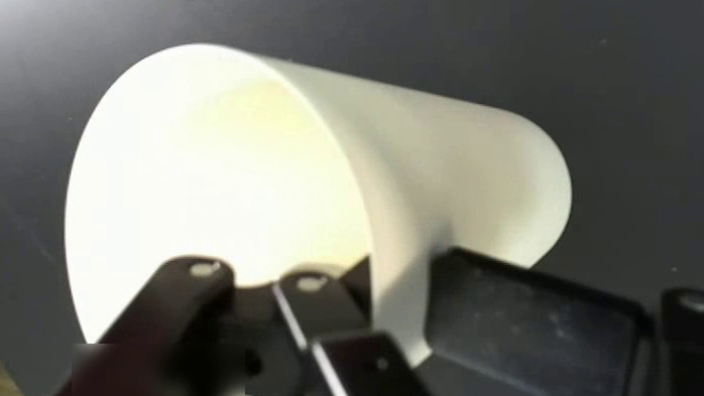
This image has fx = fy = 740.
Find the real distance, not the image one, between the spot at pixel [683, 57] and the spot at pixel [478, 60]. Reply in plain English.
=> About 73 mm apart.
Let me know the depth of the spot at pixel [515, 234]. Reply in plain English.
=> I'd say 234 mm.
Camera-to-spot at pixel [601, 223] range? Reply in plain English.
=> Roughly 292 mm.
Between the spot at pixel [215, 8] and the spot at pixel [515, 234], what's the distance? Reply in plain English.
=> Roughly 204 mm.
Of the two, the spot at pixel [683, 57] and the spot at pixel [215, 8], which one is farther back? Reply in plain English.
=> The spot at pixel [215, 8] is further away.
Okay, the spot at pixel [458, 272] versus the spot at pixel [53, 226]: which one's closer to the camera? Reply in plain English.
=> The spot at pixel [458, 272] is closest.
